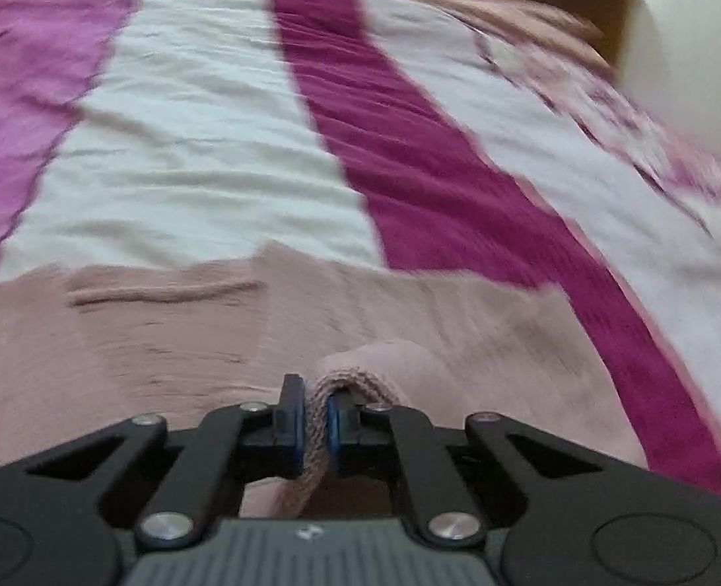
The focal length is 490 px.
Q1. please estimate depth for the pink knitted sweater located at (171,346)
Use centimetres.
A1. 26.0 centimetres

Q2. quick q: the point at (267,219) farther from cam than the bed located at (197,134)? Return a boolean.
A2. false

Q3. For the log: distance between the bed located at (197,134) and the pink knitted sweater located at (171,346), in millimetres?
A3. 287 millimetres

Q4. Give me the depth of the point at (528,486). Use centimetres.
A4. 7.0 centimetres

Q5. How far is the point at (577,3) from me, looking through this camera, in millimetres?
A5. 1795 millimetres

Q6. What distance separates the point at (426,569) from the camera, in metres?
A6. 0.054 metres

